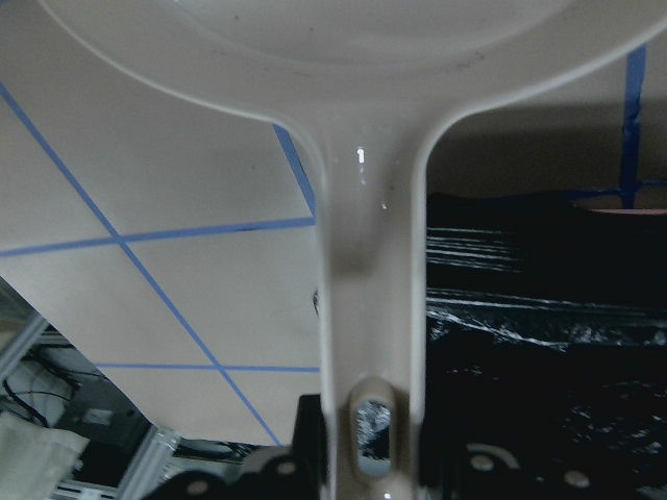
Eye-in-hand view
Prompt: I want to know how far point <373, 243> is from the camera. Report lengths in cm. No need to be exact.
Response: 13 cm

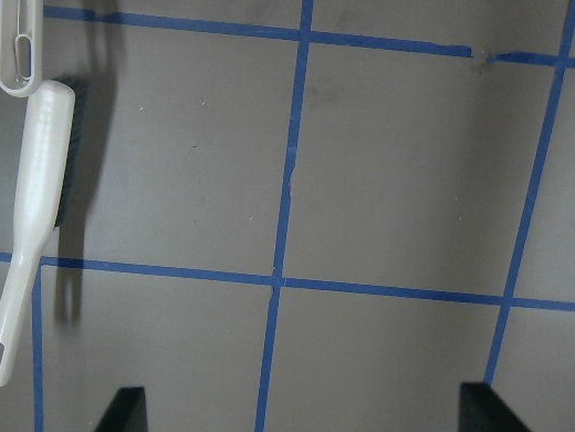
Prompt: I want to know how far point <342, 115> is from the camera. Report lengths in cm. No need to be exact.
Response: 48 cm

